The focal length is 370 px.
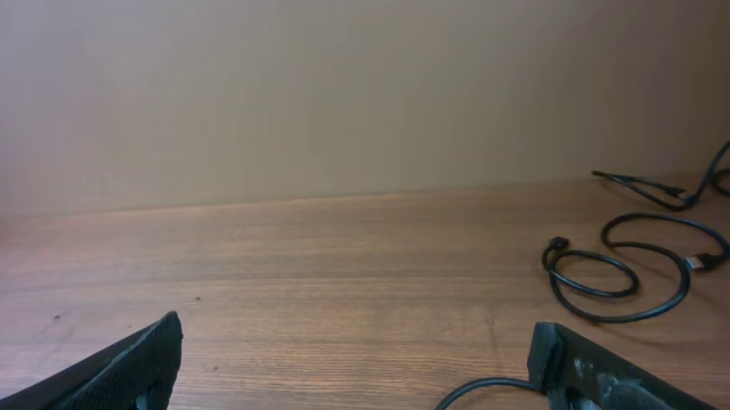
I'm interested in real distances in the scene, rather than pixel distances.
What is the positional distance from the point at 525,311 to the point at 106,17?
703 millimetres

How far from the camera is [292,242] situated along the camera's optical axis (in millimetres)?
528

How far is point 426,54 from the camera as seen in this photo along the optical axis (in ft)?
1.774

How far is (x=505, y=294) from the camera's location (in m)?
0.379

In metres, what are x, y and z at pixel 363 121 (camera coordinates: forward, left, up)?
(0.594, -0.003, 0.133)

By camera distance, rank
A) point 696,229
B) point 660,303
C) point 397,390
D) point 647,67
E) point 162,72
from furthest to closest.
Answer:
point 162,72
point 647,67
point 696,229
point 660,303
point 397,390

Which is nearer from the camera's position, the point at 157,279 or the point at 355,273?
the point at 355,273

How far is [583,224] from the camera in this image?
480mm

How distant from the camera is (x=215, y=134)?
0.629 m

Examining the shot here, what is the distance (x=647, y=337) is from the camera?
310 mm

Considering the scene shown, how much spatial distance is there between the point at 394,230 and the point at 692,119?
0.474 meters

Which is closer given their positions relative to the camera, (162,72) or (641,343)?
(641,343)

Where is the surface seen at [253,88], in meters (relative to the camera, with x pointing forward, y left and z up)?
(0.588, 0.171, 0.185)

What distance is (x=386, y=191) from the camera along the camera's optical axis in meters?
0.644

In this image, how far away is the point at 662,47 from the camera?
1.663 feet

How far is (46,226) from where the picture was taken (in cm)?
68.8

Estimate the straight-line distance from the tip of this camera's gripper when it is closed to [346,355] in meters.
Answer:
0.257

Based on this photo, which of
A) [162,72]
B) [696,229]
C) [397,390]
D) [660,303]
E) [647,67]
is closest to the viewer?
[397,390]

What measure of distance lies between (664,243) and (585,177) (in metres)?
0.194

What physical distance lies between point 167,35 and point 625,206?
71.6 centimetres

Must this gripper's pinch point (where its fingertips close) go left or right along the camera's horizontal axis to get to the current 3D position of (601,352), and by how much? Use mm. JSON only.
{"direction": "right", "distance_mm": 49}

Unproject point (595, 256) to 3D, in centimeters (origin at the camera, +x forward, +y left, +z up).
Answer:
(41.4, -26.5, -6.0)

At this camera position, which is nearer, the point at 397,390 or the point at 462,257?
the point at 397,390

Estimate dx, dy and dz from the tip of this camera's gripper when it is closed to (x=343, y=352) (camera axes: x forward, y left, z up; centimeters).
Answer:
(24.0, 1.6, -10.0)

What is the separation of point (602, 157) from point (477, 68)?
24.9 centimetres

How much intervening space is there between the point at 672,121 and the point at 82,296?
0.855 m

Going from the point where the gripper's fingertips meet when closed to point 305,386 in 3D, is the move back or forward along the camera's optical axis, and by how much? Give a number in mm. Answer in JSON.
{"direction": "forward", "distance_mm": 212}
